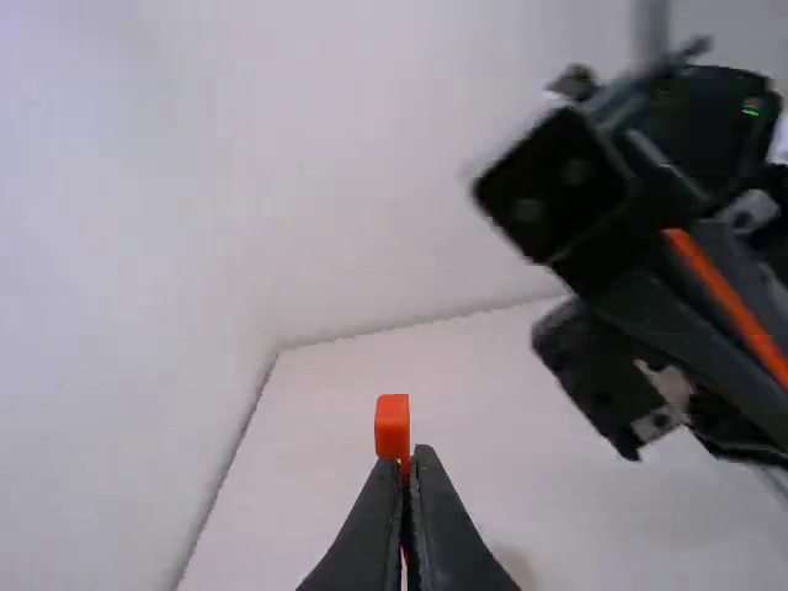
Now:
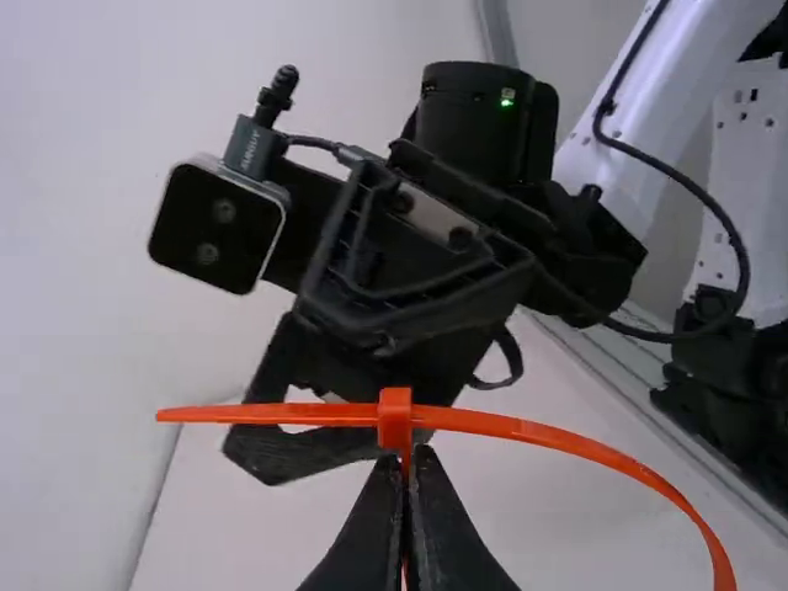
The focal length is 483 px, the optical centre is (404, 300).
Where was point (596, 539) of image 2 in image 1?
[658, 538]
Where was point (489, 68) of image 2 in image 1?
moved
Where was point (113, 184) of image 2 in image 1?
[259, 130]
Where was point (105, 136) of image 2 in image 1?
[259, 85]
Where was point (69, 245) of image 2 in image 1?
[213, 180]
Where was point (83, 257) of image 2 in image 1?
[222, 192]
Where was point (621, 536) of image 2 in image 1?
[685, 541]
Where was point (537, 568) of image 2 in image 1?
[594, 549]
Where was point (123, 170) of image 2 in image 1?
[269, 119]
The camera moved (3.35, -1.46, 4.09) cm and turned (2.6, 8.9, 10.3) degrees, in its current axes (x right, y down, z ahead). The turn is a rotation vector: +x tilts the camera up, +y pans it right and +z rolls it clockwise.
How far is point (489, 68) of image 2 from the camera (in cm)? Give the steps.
Same point in image 1: it moved, so can't triangulate
Estimated depth ≈ 21.7 cm
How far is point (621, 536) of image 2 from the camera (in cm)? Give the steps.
Same point in image 1: (685, 541)
Lens distortion: small
Without the rotation = (685, 541) rotated by (-2.6, -8.9, -10.3) degrees = (634, 503)
Parallax in y = 503 − 536 = -33 px
Pixels from centre = 503 − 300 = 203 px
Depth = (focal length × move down − pixels from centre × move ahead) / parallax = (483 × (-1.46) − 203 × 4.09) / (-33) = (-705.18 − 830.27) / (-33) = -1535.45 / (-33) = 46.5 cm
